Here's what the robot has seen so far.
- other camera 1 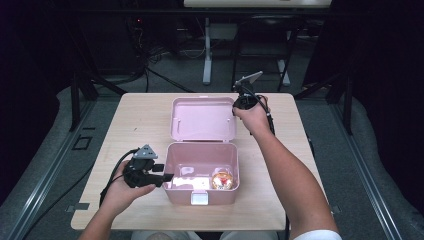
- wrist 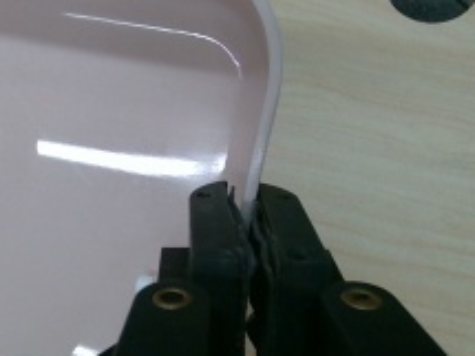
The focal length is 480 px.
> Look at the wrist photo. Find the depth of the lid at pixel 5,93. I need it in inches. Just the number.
7.5
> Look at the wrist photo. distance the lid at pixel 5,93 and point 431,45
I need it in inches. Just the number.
8.6
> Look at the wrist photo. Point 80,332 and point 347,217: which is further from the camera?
point 347,217
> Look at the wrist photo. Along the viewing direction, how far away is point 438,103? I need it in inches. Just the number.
10.3
